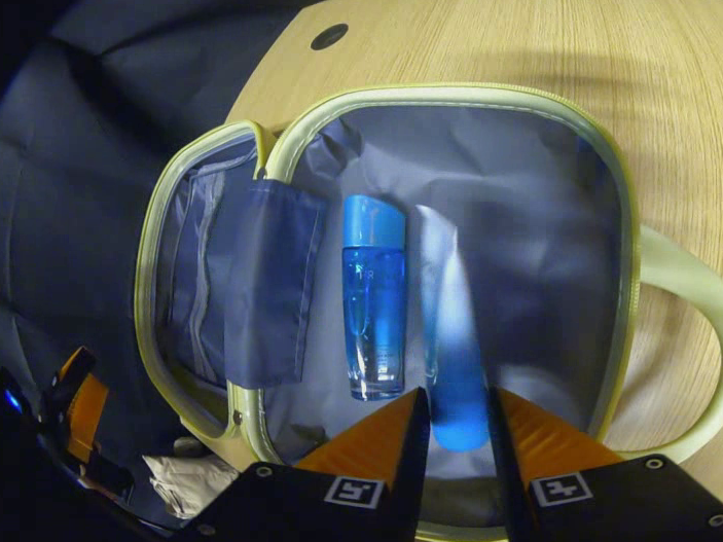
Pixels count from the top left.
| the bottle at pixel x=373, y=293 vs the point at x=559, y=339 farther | the bottle at pixel x=373, y=293 |
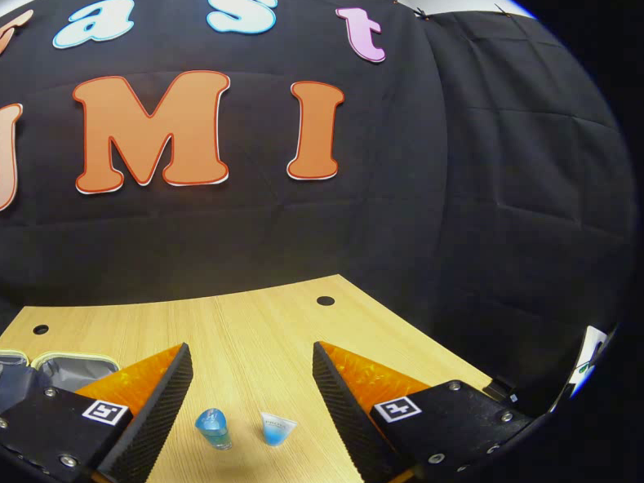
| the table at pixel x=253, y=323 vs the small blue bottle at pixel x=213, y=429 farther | the table |
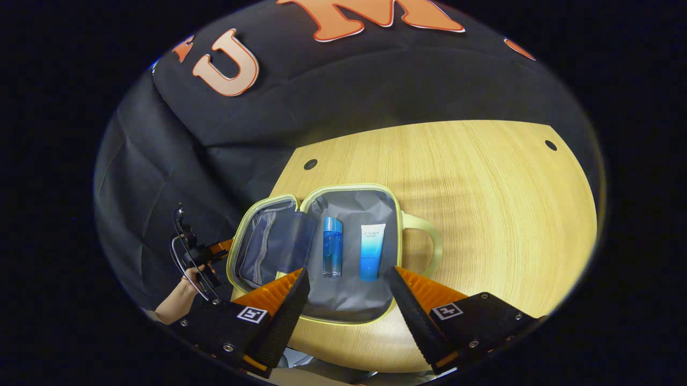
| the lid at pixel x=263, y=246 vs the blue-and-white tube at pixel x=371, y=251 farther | the lid |
